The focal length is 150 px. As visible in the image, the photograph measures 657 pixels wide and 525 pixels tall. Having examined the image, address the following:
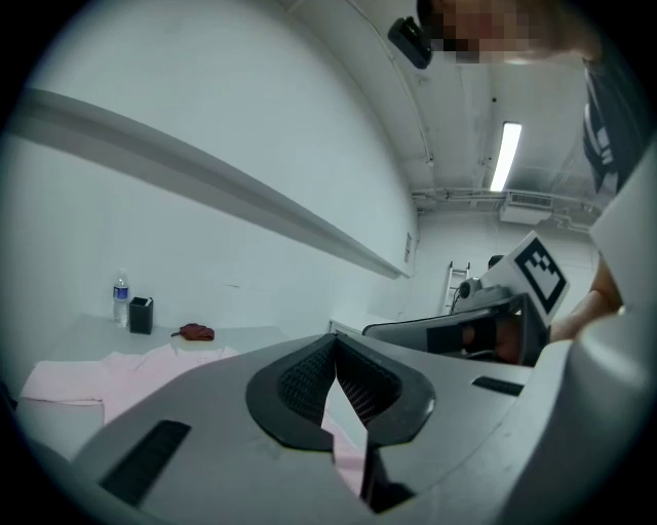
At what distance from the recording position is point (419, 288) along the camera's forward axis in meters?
3.003

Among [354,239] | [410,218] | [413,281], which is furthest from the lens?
[413,281]

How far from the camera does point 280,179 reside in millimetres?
672

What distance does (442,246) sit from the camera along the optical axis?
2894 millimetres

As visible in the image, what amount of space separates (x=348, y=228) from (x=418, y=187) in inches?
94.04

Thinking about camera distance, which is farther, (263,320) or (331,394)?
(263,320)

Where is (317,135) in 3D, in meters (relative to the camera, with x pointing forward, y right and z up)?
(0.808, -0.082, 0.782)

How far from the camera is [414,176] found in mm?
2331

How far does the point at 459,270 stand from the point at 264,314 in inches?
132.47

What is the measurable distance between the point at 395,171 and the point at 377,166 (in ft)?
2.282

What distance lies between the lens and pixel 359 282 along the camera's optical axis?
1.666m

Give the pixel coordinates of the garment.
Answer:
(92, 375)

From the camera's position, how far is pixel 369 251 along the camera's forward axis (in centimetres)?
153.1

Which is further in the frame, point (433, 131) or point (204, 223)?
point (433, 131)

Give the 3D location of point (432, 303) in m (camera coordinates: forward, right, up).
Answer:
(2.747, 2.061, -0.856)

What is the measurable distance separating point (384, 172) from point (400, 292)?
7.530ft

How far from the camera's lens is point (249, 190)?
2.231 ft

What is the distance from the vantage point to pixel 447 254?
279.7 centimetres
